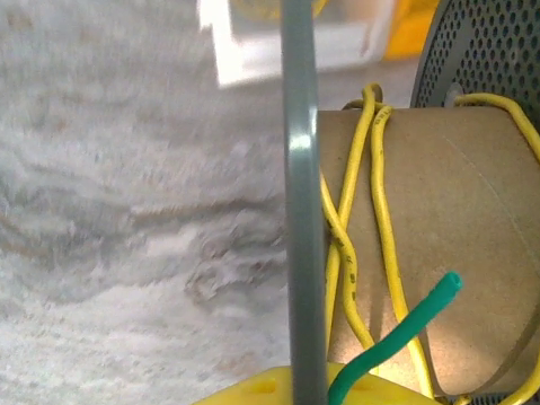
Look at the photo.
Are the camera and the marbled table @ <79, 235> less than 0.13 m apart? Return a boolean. False
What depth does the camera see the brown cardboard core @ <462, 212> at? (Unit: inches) 4.3 in.
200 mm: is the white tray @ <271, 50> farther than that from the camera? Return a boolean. True
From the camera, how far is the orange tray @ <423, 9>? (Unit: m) 0.312 m.
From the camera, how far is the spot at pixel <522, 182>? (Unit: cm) 11.2 cm.
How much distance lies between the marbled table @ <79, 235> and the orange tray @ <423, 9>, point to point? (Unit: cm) 28.3 cm.
